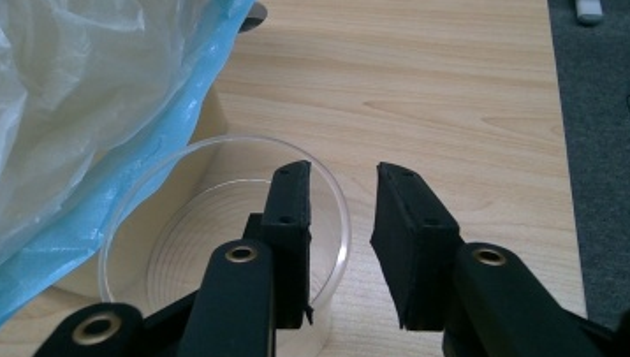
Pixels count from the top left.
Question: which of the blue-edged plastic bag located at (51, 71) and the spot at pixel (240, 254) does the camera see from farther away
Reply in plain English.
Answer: It's the blue-edged plastic bag located at (51, 71).

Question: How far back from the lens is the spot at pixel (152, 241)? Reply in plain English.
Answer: Maybe 20.1cm.

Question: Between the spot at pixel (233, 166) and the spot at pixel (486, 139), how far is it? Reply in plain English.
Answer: My estimate is 15.6cm.

